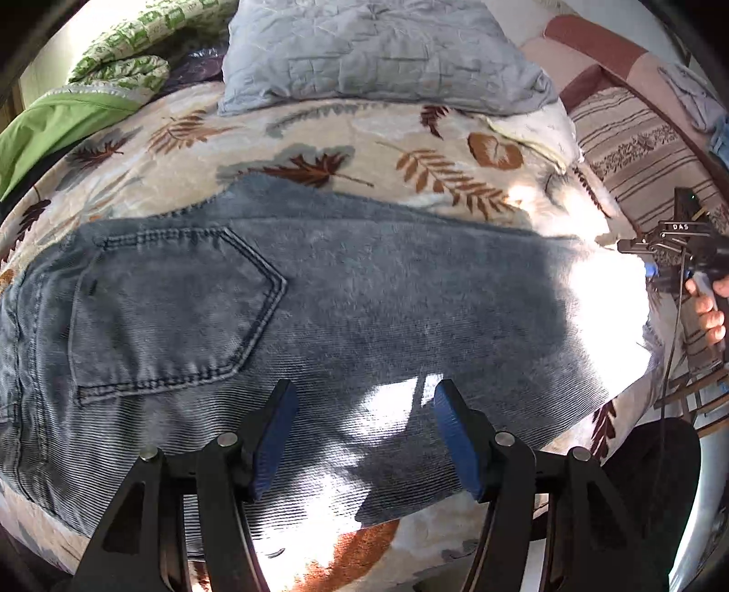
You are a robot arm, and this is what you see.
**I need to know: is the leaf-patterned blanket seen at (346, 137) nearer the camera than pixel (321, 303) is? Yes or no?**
no

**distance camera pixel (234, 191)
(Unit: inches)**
approx. 7.0 inches

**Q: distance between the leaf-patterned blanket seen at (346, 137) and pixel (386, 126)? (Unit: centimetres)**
approx. 7.7 centimetres

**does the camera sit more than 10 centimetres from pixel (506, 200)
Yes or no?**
yes

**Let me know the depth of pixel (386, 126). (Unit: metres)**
approx. 0.331 metres

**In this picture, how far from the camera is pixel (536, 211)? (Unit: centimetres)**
approx. 27.3 centimetres

